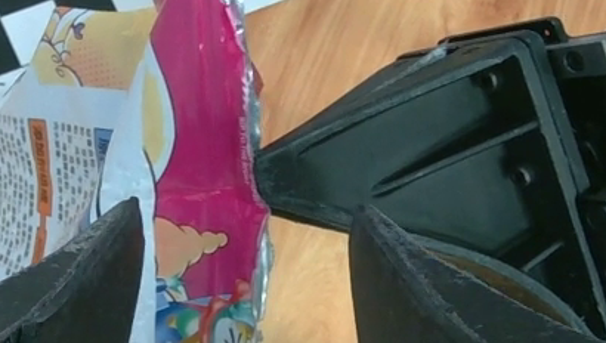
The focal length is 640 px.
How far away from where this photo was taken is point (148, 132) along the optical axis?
163 mm

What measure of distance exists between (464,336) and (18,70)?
15.62 inches

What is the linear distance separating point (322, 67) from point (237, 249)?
1.095 ft

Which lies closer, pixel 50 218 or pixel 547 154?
pixel 547 154

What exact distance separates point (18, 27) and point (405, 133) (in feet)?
1.08

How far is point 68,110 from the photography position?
0.725ft

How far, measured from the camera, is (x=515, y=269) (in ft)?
0.62

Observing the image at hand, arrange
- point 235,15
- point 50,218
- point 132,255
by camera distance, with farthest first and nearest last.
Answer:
1. point 50,218
2. point 235,15
3. point 132,255

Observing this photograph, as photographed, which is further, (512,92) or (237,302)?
(512,92)

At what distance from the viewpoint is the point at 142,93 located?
164 millimetres

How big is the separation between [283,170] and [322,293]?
0.30 m

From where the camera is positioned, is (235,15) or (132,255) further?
(235,15)

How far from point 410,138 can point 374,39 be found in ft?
1.07

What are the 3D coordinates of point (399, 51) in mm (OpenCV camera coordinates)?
(74, -93, 498)

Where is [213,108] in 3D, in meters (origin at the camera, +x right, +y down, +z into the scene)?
(-0.022, -0.015, 0.154)

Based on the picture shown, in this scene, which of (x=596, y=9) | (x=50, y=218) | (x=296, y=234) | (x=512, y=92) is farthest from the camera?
(x=596, y=9)

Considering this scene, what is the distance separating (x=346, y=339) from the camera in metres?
0.46

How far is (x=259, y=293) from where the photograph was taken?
0.529ft

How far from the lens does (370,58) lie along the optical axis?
48.9 cm

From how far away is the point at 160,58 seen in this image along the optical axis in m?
0.16

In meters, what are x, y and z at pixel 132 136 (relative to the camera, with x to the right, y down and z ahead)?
(-0.046, -0.009, 0.167)

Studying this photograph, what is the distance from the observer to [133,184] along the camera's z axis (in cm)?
16.7
